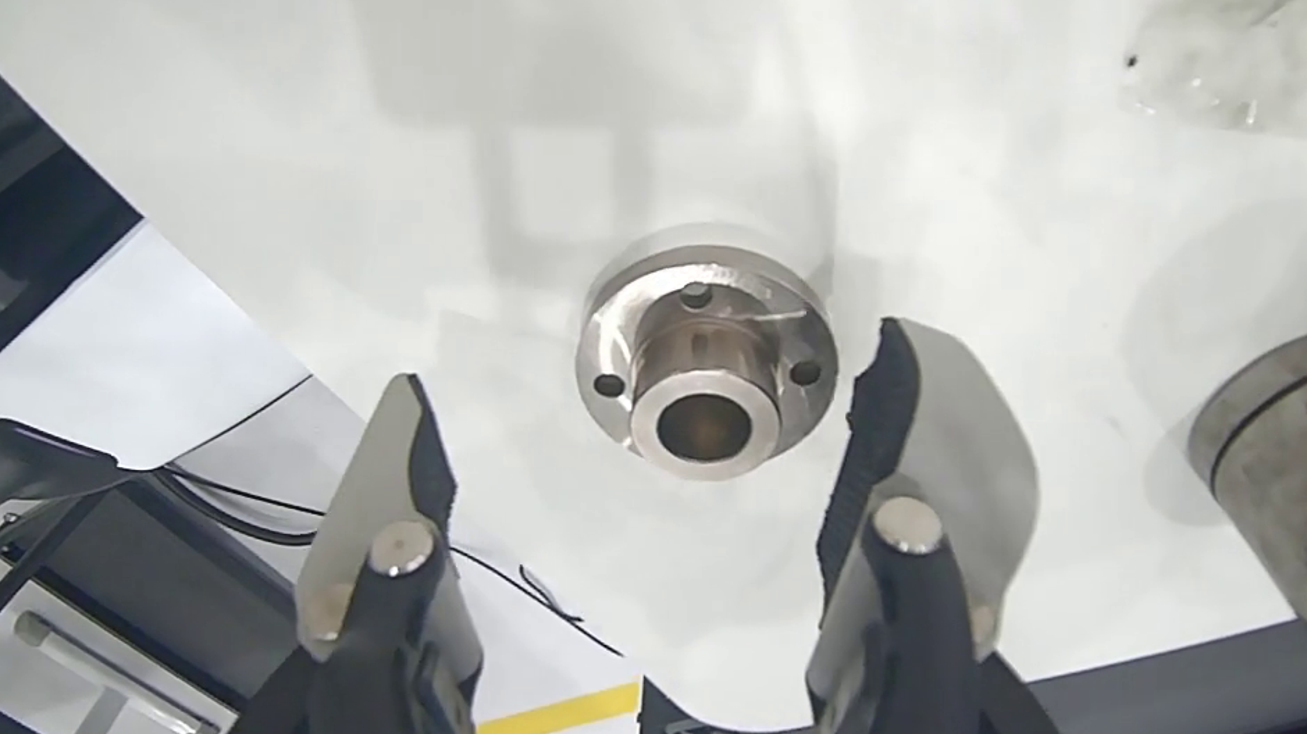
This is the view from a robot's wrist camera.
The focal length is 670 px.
### What's the range from the camera to the flange at 708,376?
A) 182 millimeters B) 85 millimeters C) 58 millimeters D) 124 millimeters
D

### Can you tell whether the flange at 708,376 is broader than 25 millimeters?
A) No B) Yes
B

